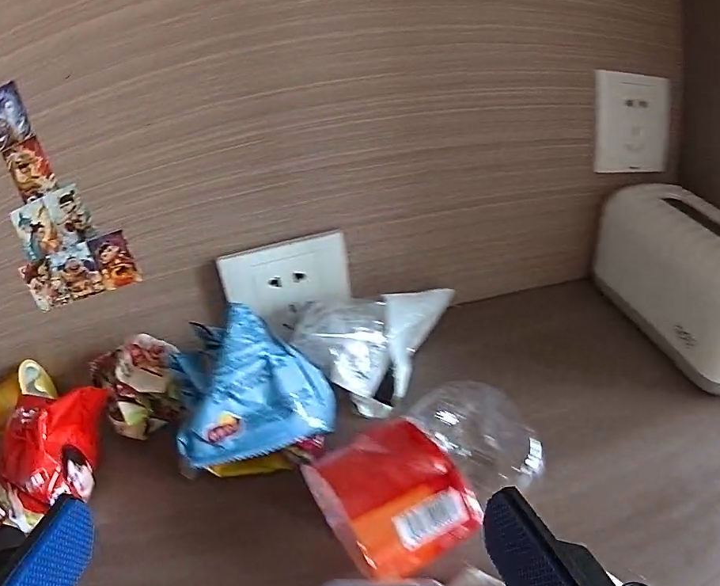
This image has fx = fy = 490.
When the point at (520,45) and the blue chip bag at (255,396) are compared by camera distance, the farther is the point at (520,45).
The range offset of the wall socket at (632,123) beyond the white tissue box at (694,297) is 61 millimeters.
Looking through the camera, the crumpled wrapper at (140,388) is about 259 millimeters away.
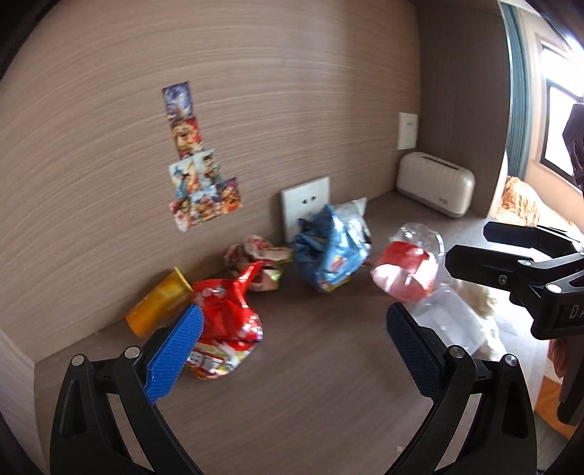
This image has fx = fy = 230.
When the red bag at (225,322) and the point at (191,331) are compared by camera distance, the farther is the red bag at (225,322).
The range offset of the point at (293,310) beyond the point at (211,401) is 84 millimeters.
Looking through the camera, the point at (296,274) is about 287 millimeters away.
